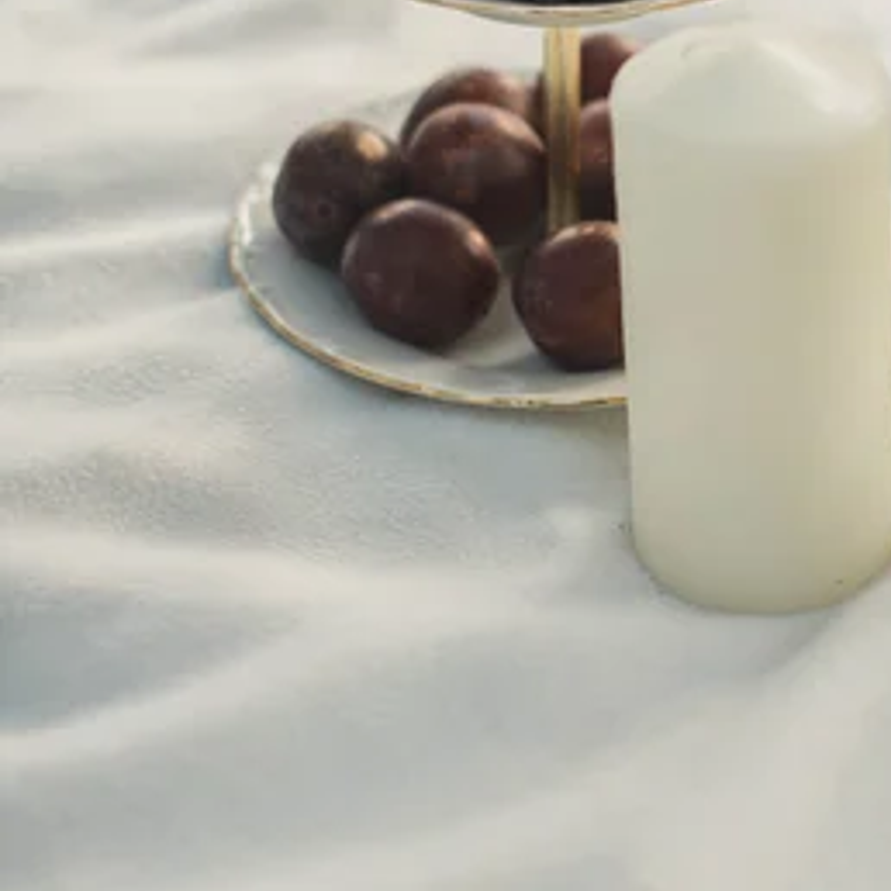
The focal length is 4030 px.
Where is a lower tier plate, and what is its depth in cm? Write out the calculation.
Position in the image: (385, 357)
Edges: (229, 246), (619, 405)
Size in the image = √((619 − 229)² + (405 − 246)²) = 421 px
Real size ≈ 11.9 cm
Depth = focal length × real size ÷ size in the image = 4030 × 11.9 ÷ 421 = 113.9 cm
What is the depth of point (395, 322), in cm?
113.4
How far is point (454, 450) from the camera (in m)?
1.11
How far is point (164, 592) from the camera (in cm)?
105.2
